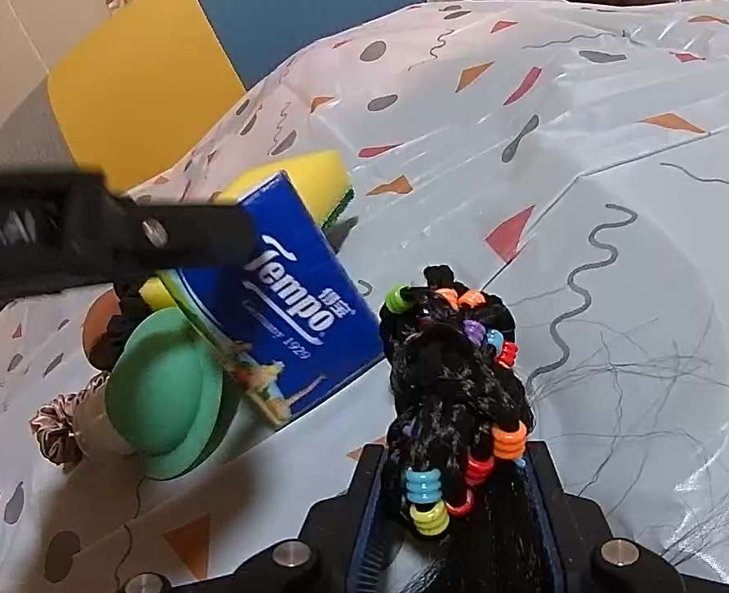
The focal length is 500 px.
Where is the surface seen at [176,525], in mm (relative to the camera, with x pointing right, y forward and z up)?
(-75, 168, -84)

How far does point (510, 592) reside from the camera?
72mm

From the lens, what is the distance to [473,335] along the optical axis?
11.1cm

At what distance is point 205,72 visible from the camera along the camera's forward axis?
0.849m

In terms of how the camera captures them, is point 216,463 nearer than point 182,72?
Yes

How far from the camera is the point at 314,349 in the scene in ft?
0.560

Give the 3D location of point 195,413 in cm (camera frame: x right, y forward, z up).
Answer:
(-7.0, 19.1, -4.6)

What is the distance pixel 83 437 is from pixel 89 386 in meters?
0.058

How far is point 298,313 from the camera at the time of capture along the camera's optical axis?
0.165 m

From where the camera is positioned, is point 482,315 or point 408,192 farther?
point 408,192

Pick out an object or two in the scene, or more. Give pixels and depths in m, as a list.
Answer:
- black beaded braid (457, 384): 0.097 m

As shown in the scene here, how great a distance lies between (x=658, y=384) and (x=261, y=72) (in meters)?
0.908

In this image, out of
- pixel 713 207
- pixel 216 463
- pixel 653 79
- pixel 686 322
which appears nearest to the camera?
pixel 686 322

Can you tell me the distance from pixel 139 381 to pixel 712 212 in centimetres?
22.9

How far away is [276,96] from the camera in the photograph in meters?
0.553

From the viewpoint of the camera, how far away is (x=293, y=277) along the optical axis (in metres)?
0.161

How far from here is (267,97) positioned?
58.6 centimetres

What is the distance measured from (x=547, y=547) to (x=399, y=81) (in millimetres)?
418
